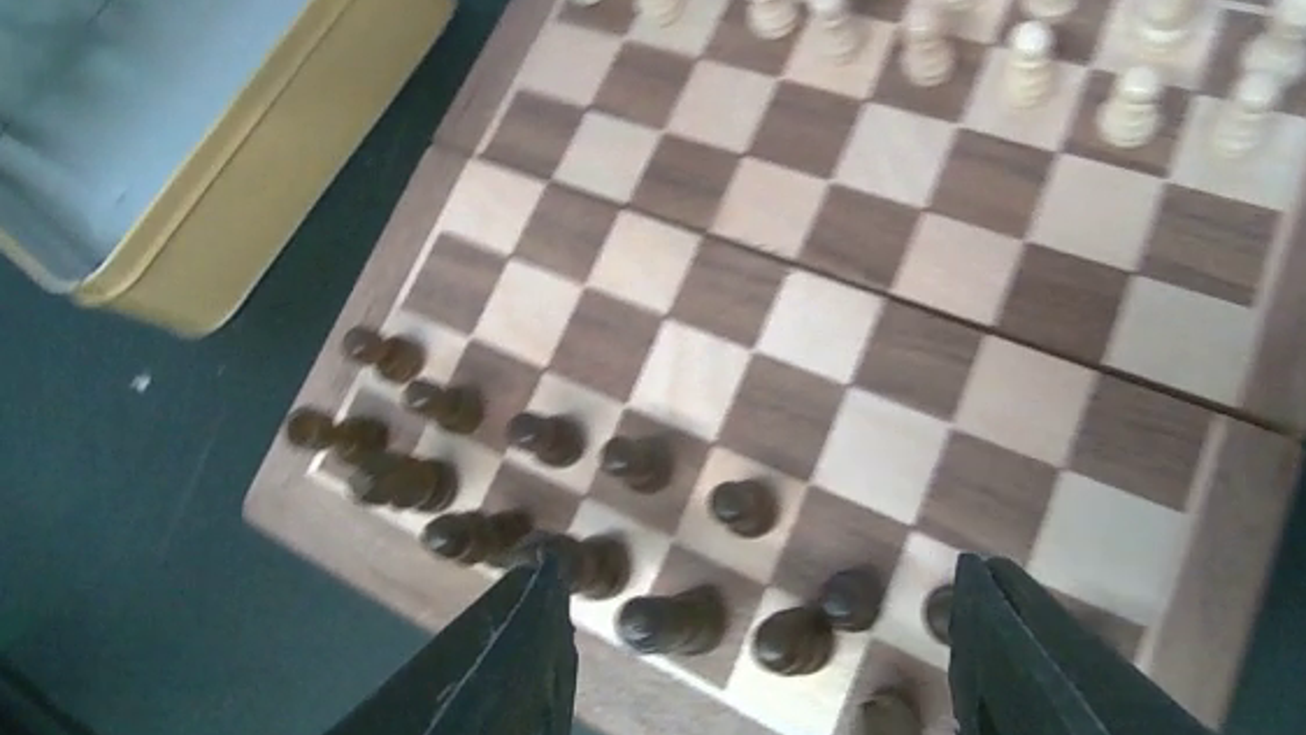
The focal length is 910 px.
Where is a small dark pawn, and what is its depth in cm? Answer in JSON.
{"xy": [456, 408], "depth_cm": 27.9}
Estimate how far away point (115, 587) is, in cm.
33.3
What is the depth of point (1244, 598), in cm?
21.9
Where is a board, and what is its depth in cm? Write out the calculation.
Location: (693, 238)
Endpoints: (406, 199), (1297, 465)
Span in pixels = sqrt((1297 - 406)^2 + (465 - 199)^2) = 930 px
True span ≈ 28.5 cm
Distance = focal length * true span / span in pixels = 910 * 28.5 / 930 = 27.9 cm
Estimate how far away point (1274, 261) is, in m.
0.241
